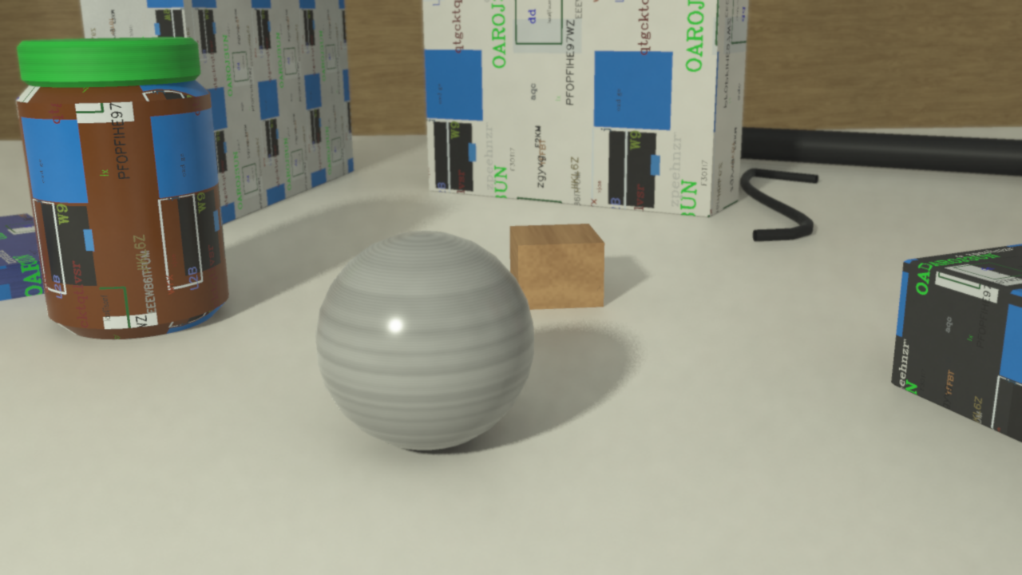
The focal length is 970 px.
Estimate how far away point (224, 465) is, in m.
0.251
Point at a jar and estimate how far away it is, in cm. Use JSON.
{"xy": [123, 184], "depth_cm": 33.1}
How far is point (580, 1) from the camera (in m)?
0.554
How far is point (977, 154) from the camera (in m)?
0.666
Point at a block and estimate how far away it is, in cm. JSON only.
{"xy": [558, 265], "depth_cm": 37.7}
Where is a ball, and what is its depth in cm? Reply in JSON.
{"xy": [425, 340], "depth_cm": 22.8}
